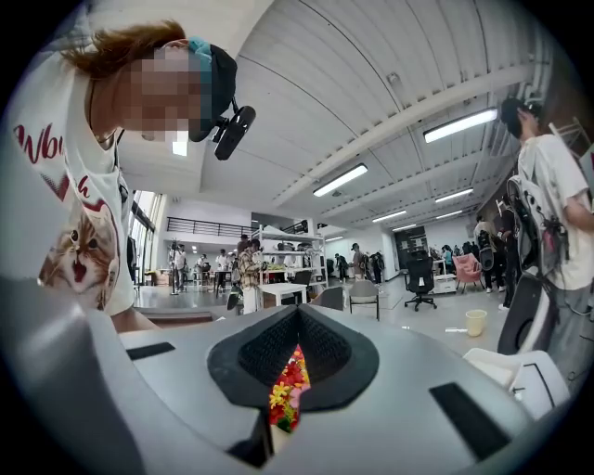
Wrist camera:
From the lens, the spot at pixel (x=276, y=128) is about 6ft away.
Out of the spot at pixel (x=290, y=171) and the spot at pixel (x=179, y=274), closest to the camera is the spot at pixel (x=290, y=171).
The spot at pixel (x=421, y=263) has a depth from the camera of 7ft.
